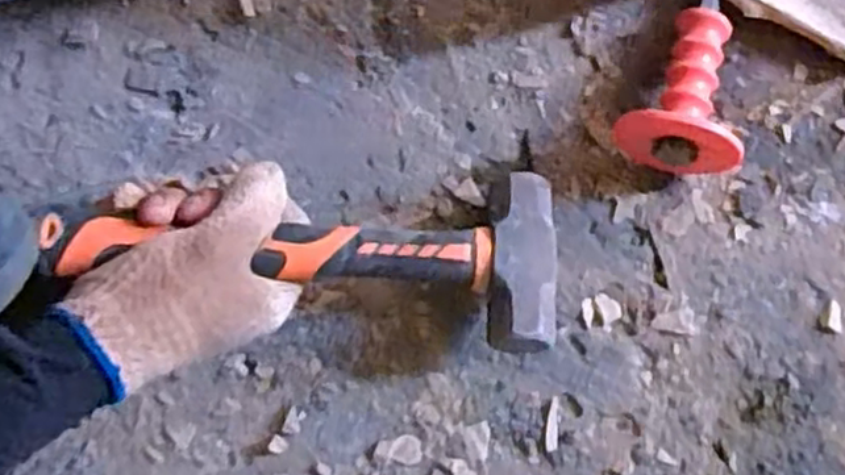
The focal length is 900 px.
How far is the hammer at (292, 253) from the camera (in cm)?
51.0
